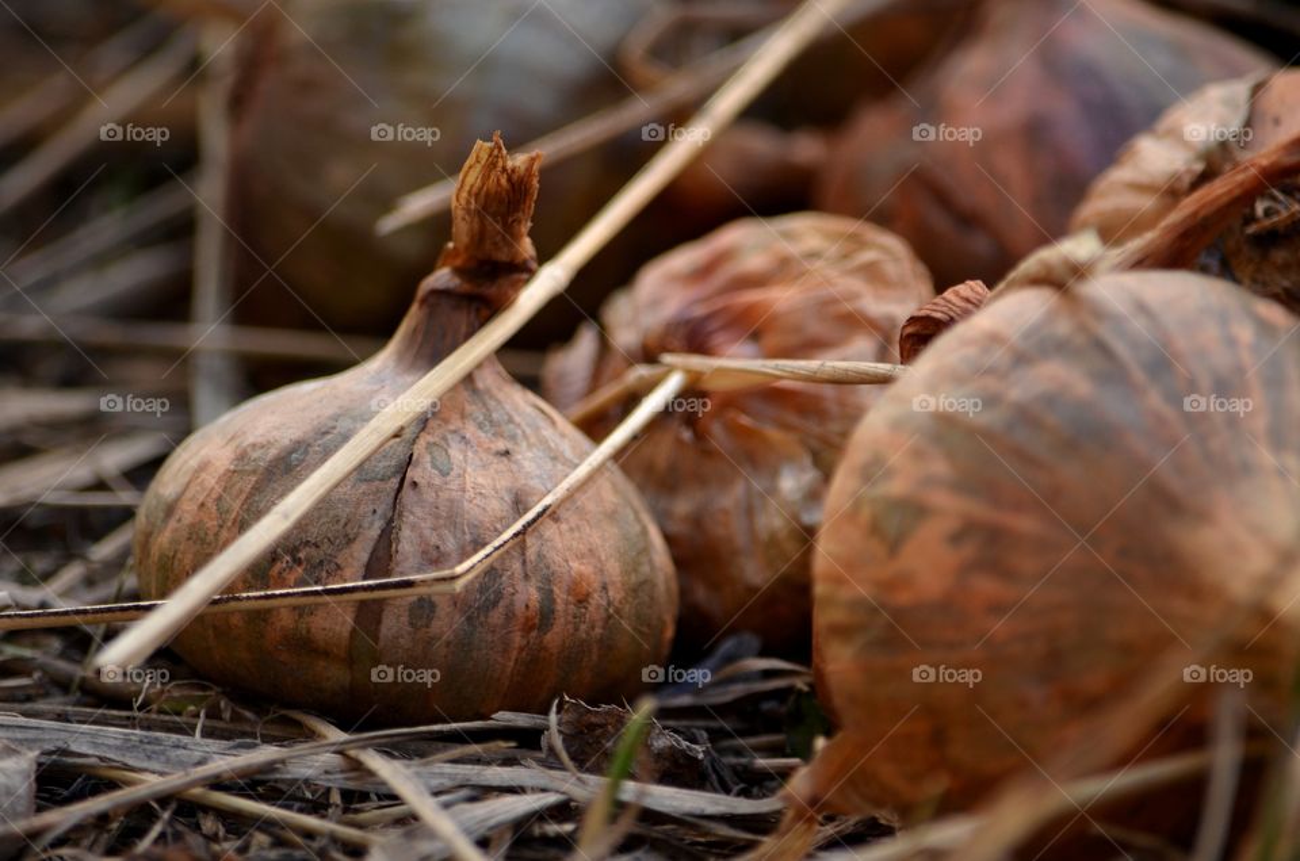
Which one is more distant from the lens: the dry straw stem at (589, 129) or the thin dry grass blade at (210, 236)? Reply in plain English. The thin dry grass blade, I'd say.
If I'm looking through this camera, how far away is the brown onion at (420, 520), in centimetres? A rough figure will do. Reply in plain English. It's 23 cm away.
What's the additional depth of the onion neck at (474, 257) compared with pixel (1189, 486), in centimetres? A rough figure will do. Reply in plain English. About 6 cm further away.
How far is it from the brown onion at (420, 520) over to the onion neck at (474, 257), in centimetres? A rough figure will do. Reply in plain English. Estimated: 4 cm.
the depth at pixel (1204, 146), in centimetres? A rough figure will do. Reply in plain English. Its depth is about 26 cm.
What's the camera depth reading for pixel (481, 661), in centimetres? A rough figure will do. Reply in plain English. Around 23 cm.
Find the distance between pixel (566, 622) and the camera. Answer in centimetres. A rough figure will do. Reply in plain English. The camera is 23 cm from pixel (566, 622).
